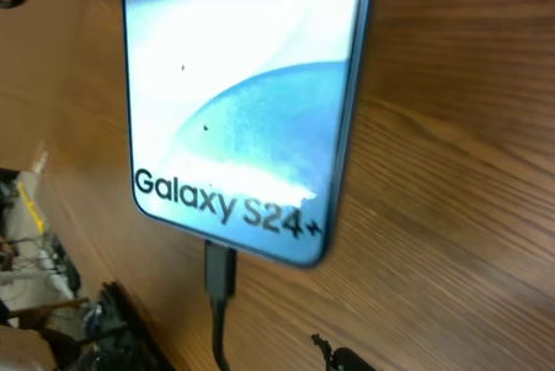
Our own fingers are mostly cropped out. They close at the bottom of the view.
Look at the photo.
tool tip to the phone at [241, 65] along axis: 4.3 cm
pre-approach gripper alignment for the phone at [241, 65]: right: 0.3 cm, up: 6.4 cm
